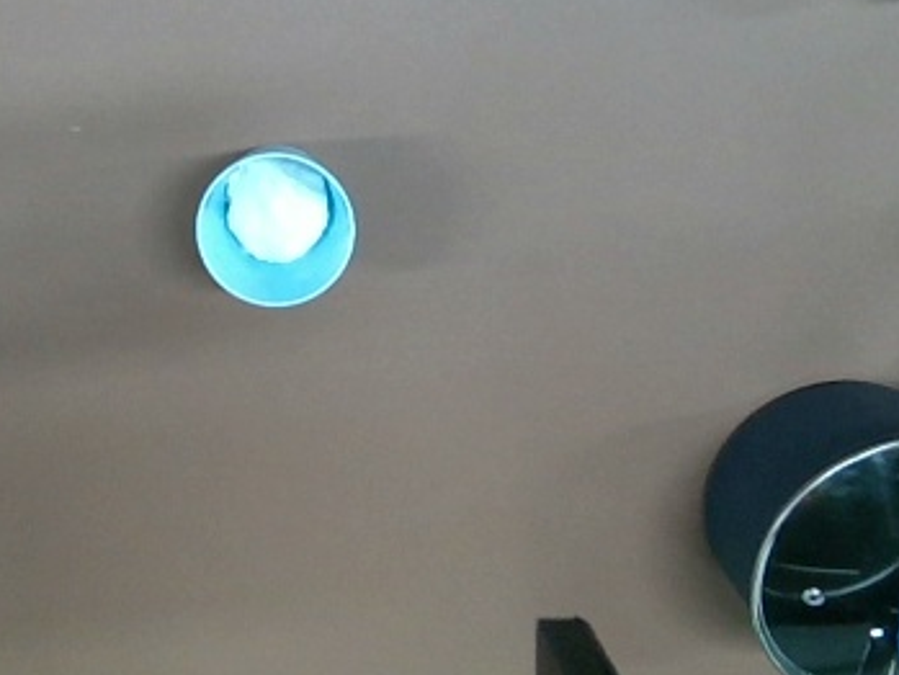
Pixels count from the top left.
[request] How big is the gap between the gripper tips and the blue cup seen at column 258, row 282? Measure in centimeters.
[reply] The straight-line distance between the gripper tips and the blue cup seen at column 258, row 282 is 38.7 cm.
